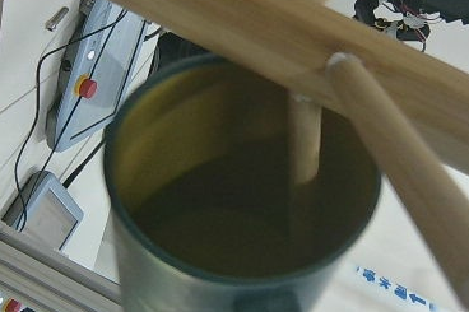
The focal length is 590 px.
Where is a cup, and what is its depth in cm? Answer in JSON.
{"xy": [222, 278], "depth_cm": 13.7}
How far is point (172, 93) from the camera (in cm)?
18.5
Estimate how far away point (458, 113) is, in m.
0.145
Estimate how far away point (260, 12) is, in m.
0.150
